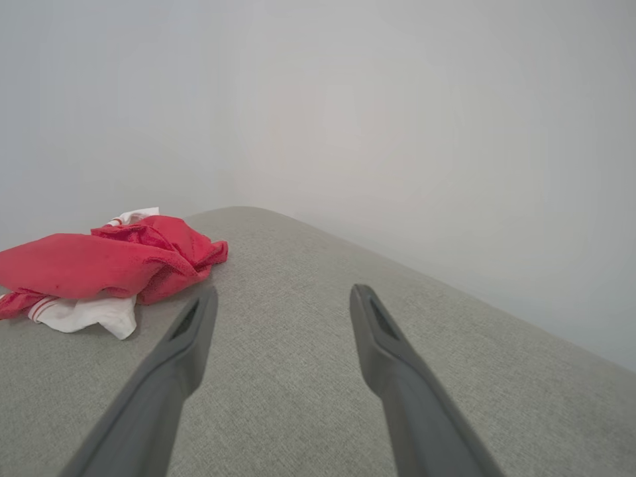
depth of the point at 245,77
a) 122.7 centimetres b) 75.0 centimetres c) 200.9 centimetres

b

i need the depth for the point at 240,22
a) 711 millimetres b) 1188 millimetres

a

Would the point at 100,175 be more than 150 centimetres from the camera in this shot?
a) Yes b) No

b

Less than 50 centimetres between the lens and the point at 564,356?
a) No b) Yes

b

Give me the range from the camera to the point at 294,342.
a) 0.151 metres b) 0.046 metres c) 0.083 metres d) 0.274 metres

d

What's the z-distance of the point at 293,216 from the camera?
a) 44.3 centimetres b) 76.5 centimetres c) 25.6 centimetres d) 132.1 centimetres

b

